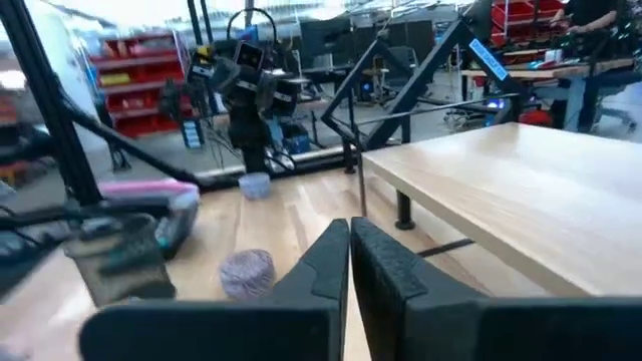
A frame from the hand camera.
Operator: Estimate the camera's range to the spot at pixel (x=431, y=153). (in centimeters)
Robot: Roughly 30.9 cm from the viewpoint.
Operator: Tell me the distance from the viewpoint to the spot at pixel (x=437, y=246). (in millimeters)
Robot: That's 423 mm.
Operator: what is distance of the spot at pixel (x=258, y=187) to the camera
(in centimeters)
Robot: Approximately 66.0 cm.
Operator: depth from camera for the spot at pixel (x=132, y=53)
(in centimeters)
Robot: That's 455.0 cm.
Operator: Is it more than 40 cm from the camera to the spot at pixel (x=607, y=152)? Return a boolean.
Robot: false
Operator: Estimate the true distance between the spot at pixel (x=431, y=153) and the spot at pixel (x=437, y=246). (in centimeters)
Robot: About 16.5 cm.
